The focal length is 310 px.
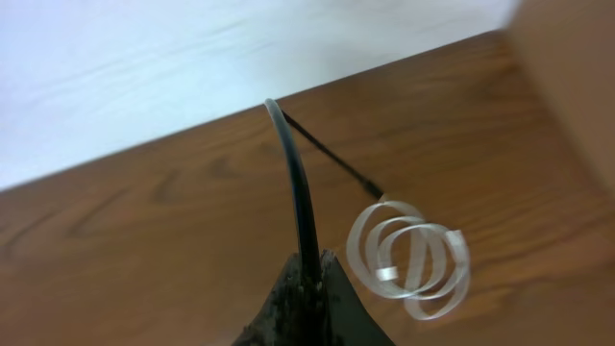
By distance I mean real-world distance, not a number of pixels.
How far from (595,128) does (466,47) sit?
7.80 inches

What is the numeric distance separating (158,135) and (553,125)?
1.833 feet

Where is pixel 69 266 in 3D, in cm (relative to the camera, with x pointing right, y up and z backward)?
(-33.2, -13.5, -43.7)

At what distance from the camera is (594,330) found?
12.89 inches

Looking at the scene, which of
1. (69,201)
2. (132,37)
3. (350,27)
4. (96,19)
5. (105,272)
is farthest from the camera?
(69,201)

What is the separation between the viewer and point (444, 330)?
347mm

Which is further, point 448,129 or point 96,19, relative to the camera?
point 448,129

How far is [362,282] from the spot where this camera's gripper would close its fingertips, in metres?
0.31

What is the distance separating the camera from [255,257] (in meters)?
0.41

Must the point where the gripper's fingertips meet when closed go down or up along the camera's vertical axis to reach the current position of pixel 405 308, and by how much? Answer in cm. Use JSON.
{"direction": "down", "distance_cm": 12.4}

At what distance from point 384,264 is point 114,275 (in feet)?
1.19

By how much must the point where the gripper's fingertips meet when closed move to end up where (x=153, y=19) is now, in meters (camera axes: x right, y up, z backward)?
(-0.150, 0.186, -0.213)

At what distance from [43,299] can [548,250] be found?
0.65m

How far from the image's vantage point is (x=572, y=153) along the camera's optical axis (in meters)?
0.39

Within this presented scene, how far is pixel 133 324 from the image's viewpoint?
15.63 inches

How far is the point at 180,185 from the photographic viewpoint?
0.46 metres

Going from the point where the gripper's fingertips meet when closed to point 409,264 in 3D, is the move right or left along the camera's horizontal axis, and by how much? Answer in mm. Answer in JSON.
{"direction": "right", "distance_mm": 128}

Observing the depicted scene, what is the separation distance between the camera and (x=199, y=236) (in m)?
0.43

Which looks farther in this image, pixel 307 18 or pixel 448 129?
pixel 448 129

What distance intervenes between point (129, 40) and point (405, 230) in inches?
14.92

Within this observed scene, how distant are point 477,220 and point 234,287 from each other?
31.4 cm

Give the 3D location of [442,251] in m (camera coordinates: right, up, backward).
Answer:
(0.167, -0.097, -0.376)

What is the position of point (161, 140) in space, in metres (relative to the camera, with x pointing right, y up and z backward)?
(-0.223, 0.048, -0.487)

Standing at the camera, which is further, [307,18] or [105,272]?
[105,272]

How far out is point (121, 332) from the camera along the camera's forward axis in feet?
1.30

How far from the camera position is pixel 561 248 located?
0.36 m

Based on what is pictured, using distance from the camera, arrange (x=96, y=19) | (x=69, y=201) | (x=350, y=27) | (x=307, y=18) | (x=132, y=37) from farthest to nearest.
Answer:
(x=69, y=201) → (x=350, y=27) → (x=307, y=18) → (x=132, y=37) → (x=96, y=19)
